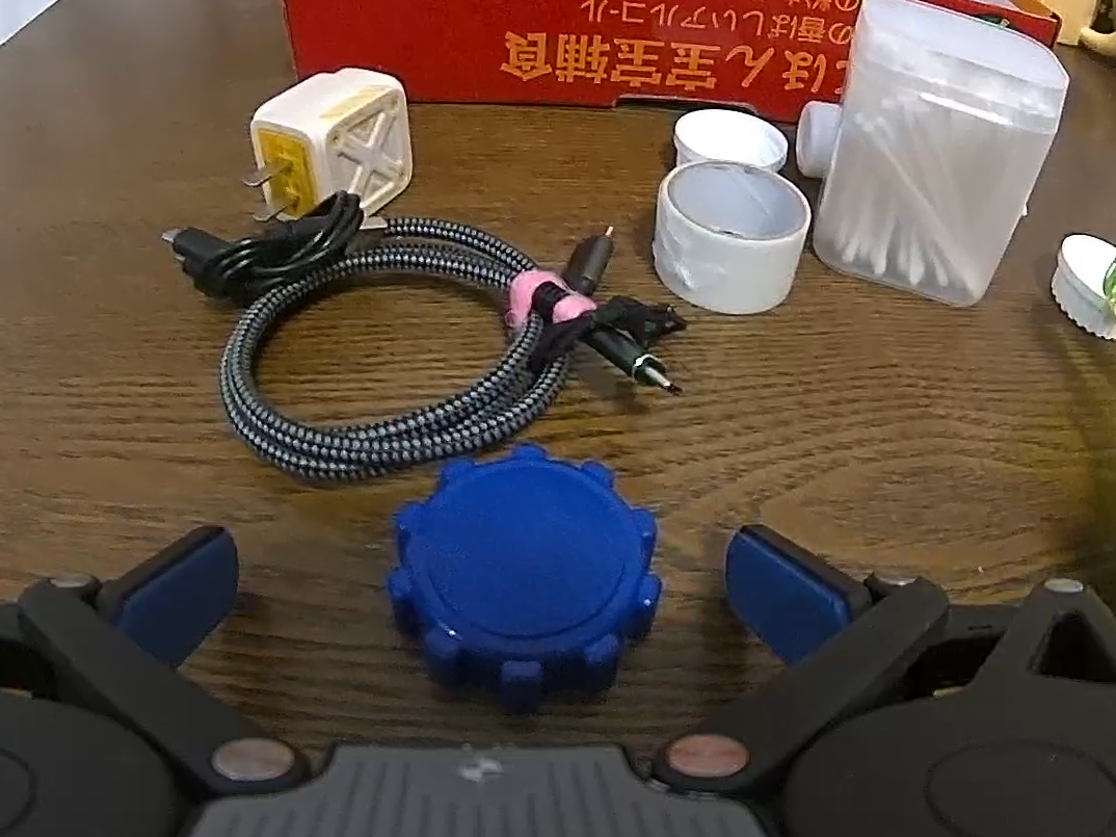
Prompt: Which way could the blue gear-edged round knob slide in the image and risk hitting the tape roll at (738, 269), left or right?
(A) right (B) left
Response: A

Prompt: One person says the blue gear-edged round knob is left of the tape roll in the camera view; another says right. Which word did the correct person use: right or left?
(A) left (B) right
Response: A

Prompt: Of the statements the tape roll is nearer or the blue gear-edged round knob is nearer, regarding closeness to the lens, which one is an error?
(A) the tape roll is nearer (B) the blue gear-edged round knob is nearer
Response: A

